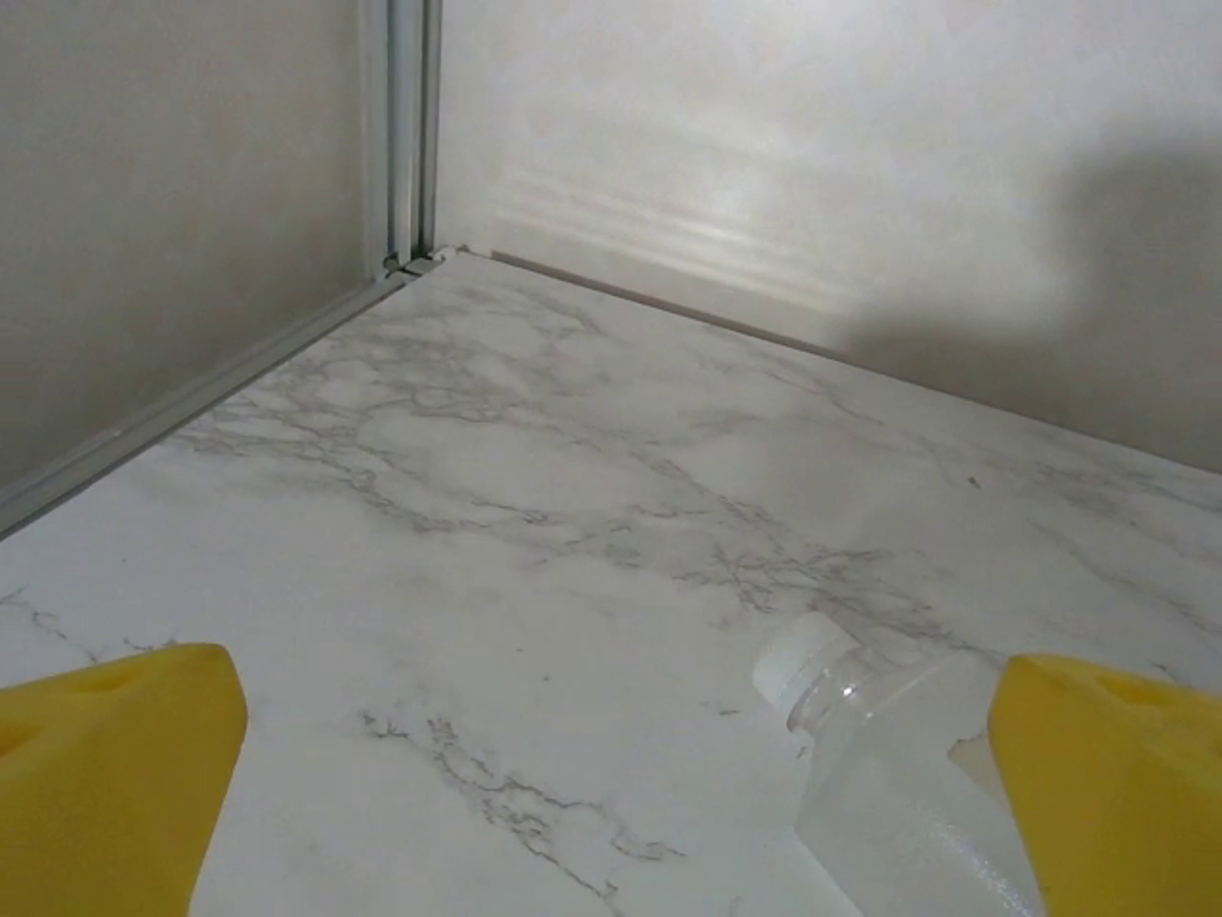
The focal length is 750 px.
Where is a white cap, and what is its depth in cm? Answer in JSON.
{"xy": [812, 640], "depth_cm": 21.3}
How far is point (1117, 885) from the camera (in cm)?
7.3
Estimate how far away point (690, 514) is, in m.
0.315
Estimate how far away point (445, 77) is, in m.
0.487
